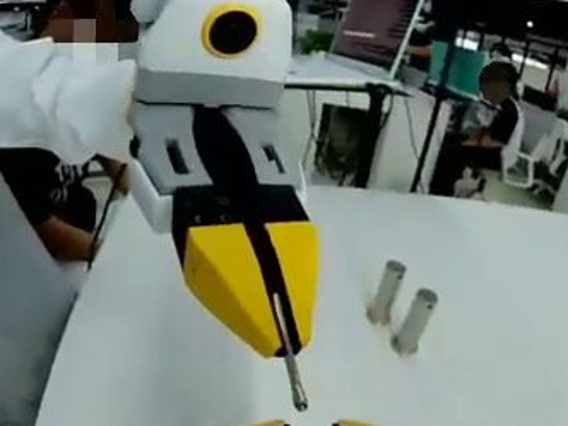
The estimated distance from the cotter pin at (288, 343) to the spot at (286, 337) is 0.2 centimeters.
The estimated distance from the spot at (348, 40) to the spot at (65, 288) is 80.2 centimeters.
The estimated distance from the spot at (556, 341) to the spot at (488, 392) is 15.2 centimeters.
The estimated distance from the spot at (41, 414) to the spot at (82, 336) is 8.7 centimeters.
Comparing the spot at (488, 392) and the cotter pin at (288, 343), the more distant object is the spot at (488, 392).
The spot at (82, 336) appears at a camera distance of 27.5 centimeters.
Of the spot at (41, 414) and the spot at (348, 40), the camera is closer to the spot at (41, 414).
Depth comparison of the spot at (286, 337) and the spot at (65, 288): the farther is the spot at (65, 288).
